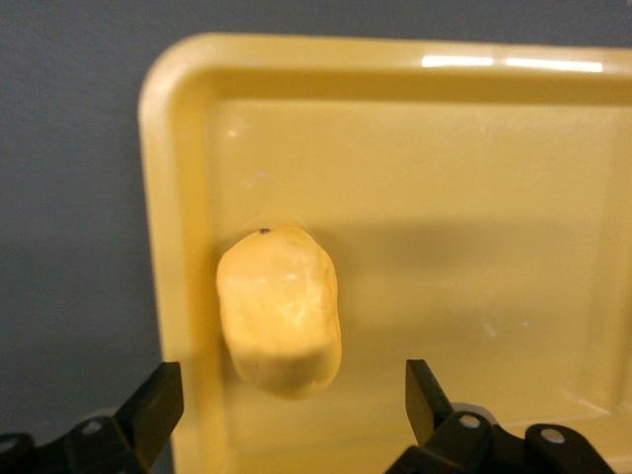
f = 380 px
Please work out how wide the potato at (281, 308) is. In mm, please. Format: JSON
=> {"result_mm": 57}
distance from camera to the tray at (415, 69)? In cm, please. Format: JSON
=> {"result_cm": 19.1}
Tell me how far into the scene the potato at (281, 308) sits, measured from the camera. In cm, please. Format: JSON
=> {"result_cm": 17.3}
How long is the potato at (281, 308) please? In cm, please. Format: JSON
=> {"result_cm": 8.2}
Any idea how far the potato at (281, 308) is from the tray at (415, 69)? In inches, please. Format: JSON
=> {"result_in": 5.3}
